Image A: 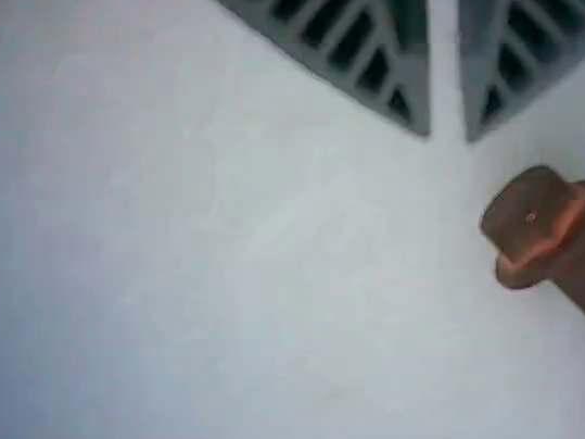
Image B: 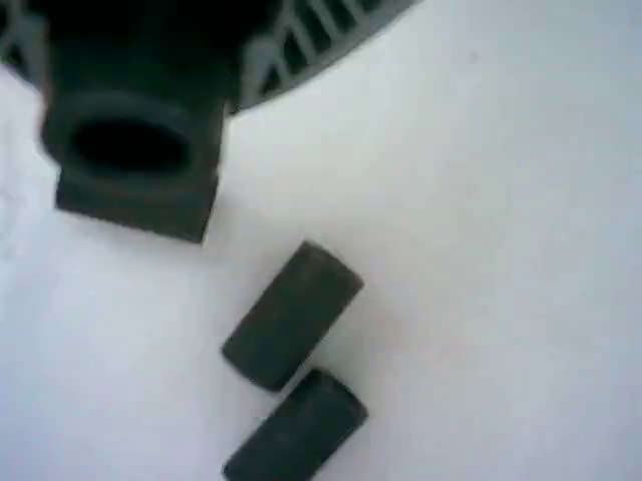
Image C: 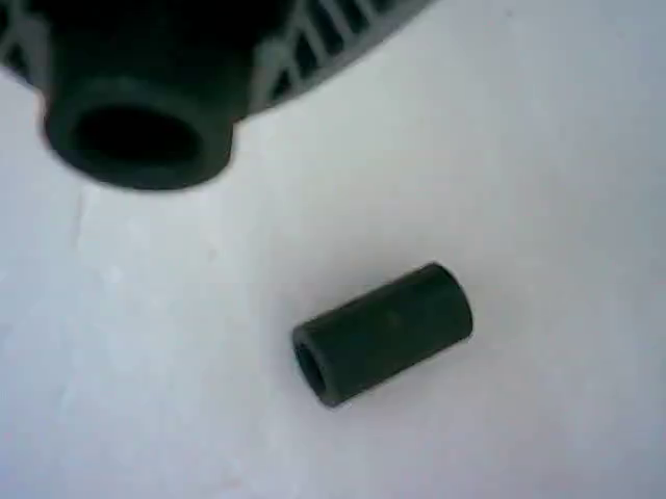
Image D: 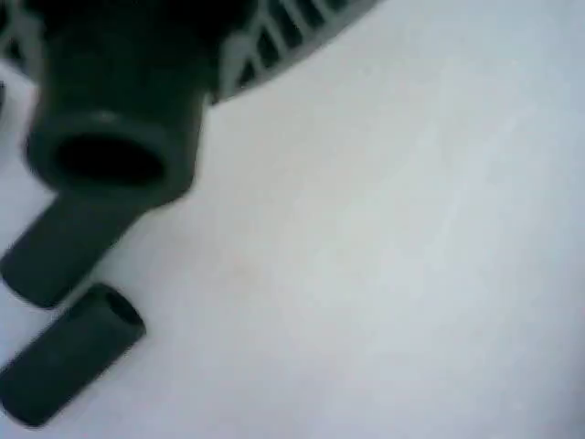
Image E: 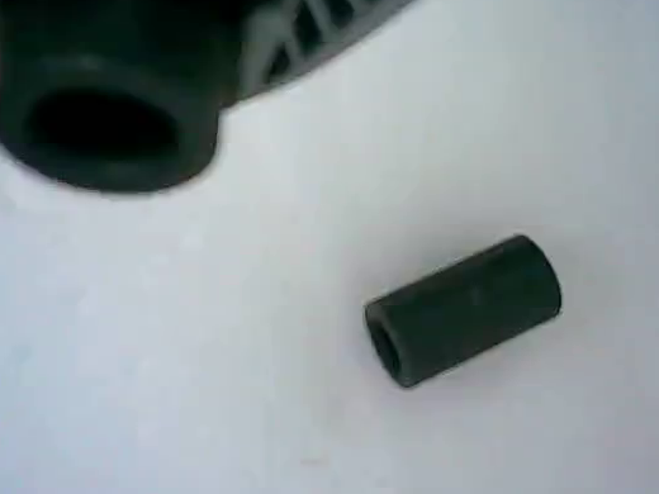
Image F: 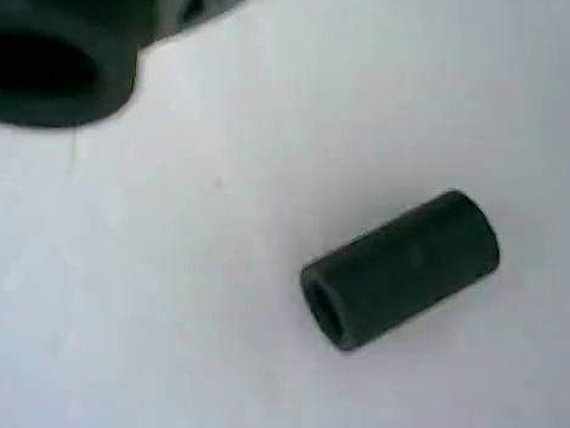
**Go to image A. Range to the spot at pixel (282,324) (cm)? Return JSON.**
{"answer_cm": 16.1}

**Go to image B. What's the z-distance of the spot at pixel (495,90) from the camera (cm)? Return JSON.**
{"answer_cm": 29.4}

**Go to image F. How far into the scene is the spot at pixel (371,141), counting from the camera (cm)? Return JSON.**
{"answer_cm": 23.4}

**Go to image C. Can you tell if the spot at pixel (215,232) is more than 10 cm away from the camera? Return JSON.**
{"answer": true}

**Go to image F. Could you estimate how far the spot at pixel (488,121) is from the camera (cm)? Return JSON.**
{"answer_cm": 23.1}

